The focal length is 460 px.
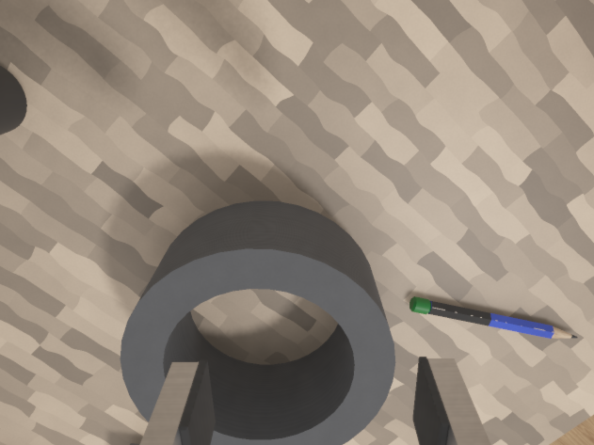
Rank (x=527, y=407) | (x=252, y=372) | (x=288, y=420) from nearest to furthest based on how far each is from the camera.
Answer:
(x=288, y=420) < (x=252, y=372) < (x=527, y=407)

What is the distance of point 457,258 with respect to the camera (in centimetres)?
22.0

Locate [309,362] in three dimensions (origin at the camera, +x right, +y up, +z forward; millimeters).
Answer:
(6, -71, 236)

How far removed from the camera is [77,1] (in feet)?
0.578

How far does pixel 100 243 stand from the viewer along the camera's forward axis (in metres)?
0.216

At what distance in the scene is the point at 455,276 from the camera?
22.4 centimetres

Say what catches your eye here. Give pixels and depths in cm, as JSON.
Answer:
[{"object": "pencil", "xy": [486, 319], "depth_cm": 22.6}]

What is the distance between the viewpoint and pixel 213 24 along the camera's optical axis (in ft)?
0.589

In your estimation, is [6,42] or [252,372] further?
[252,372]

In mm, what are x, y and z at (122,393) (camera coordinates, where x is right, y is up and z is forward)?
(-93, -92, 252)

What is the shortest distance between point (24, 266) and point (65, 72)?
0.309 ft

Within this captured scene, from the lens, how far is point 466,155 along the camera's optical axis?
20.0 cm

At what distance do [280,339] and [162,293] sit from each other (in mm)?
86

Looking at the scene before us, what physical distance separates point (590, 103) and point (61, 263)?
24.6cm

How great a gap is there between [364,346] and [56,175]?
0.489 feet

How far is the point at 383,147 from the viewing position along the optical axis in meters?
0.199

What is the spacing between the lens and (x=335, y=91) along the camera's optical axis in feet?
0.621

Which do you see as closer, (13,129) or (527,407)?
(13,129)
